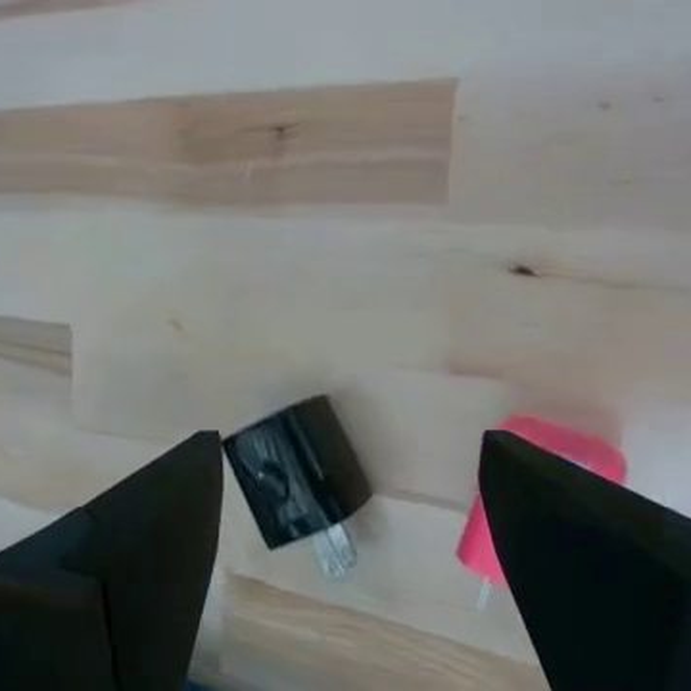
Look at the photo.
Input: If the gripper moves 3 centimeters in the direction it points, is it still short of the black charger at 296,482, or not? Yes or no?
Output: Yes
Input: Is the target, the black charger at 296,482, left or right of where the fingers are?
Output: left
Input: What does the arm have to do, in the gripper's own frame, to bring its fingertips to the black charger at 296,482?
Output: Left 1.1 centimeters; down 4.5 centimeters; forward 6.6 centimeters
